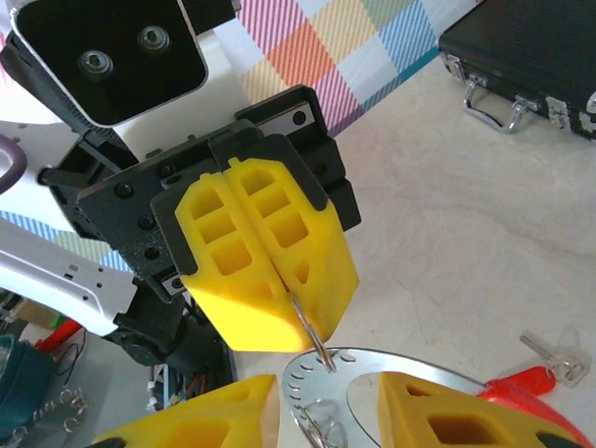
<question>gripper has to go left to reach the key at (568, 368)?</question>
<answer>no</answer>
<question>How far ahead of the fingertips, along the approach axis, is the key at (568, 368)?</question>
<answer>0.166 meters from the fingertips.</answer>
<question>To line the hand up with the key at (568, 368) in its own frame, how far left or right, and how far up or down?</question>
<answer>The gripper should go 0.189 meters right and 0.148 meters down.</answer>
